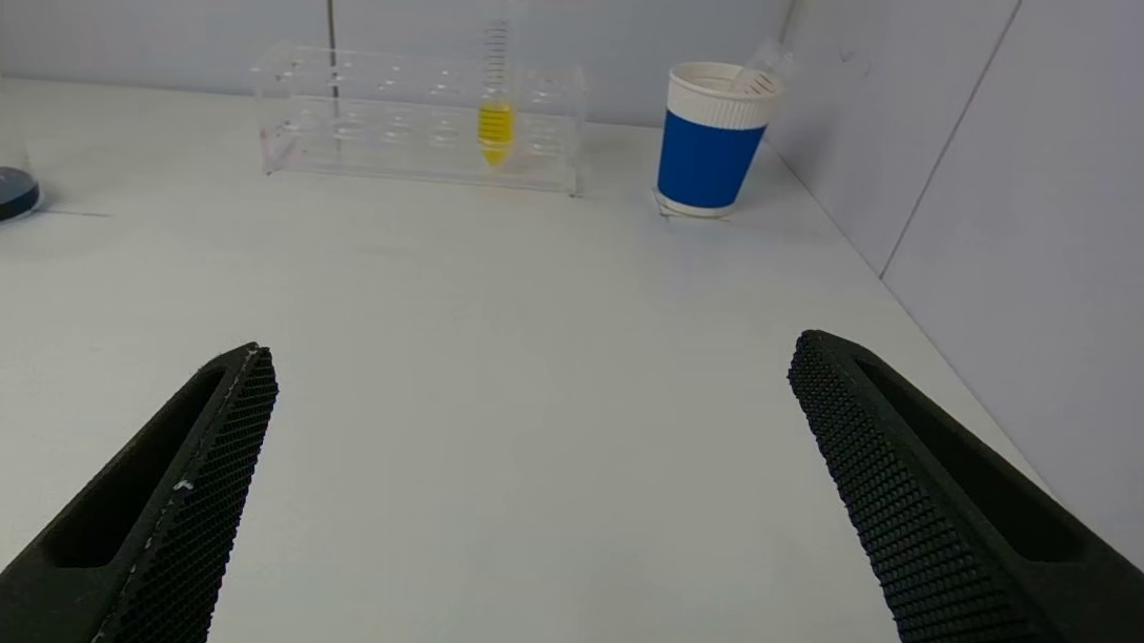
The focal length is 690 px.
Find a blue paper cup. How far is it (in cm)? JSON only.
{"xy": [715, 124], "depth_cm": 45.2}
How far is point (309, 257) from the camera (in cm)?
41.9
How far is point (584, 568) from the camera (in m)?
0.25
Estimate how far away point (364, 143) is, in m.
0.53
